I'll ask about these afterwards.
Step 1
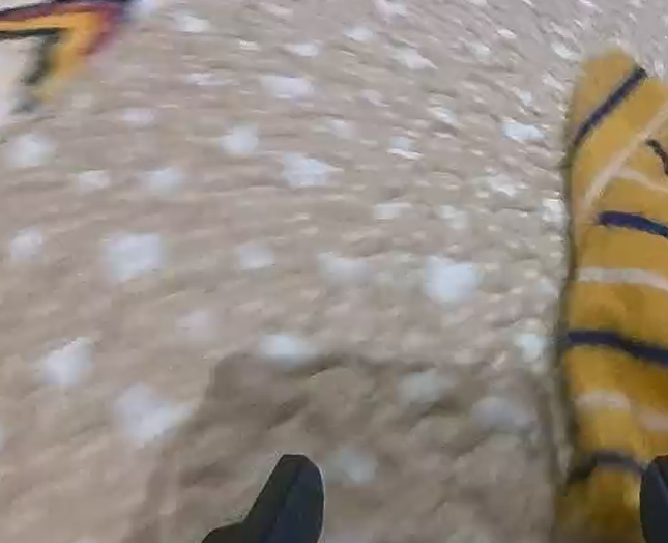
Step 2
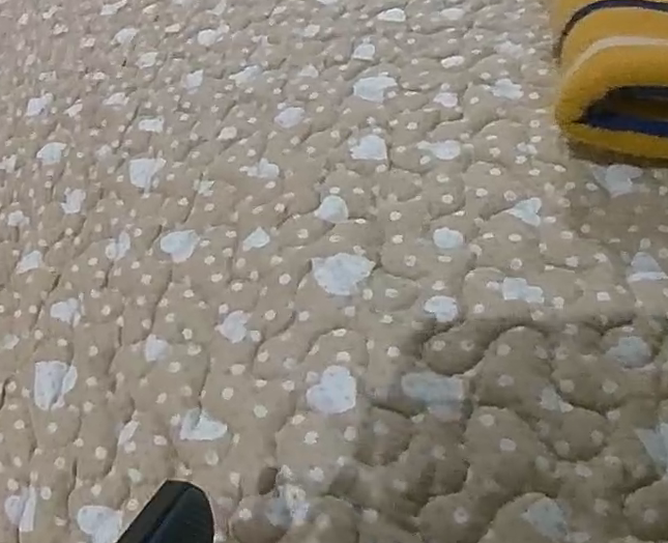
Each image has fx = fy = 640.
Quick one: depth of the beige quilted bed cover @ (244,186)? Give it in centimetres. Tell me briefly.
21.6 cm.

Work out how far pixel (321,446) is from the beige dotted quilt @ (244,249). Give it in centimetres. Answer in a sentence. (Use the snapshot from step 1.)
I get 6.2 cm.

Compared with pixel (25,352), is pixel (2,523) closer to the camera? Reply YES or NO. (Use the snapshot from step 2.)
YES

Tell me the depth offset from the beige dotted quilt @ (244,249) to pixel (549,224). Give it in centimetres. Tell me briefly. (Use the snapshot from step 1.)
3.6 cm.

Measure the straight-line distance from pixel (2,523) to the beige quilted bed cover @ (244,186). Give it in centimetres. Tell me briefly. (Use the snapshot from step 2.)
Just about 13.2 cm.

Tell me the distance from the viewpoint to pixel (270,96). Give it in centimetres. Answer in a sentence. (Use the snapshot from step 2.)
Its depth is about 24.8 cm.

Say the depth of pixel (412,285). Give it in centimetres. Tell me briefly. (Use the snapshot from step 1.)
About 18.6 cm from the camera.

